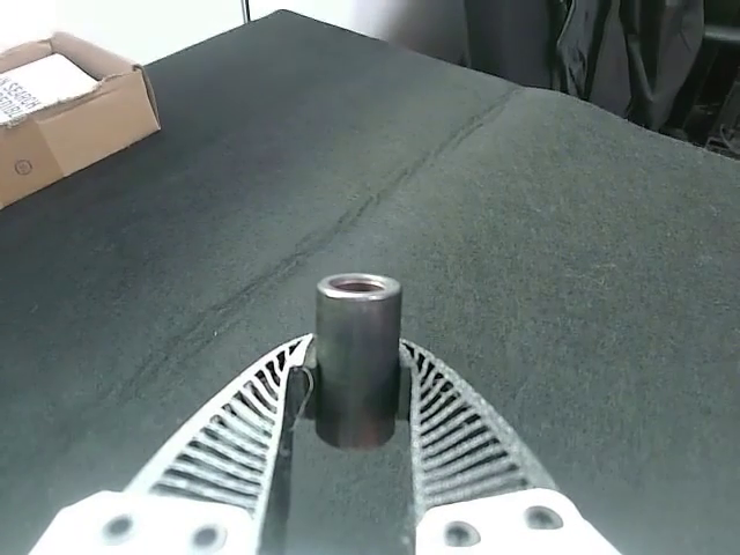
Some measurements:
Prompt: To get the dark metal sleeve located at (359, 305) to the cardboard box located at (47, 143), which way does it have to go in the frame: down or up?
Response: up

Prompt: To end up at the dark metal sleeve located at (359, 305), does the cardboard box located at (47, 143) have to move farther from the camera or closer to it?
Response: closer

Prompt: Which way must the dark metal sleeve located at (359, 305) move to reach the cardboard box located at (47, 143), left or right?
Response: left

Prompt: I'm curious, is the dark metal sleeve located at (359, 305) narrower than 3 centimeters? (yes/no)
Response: yes

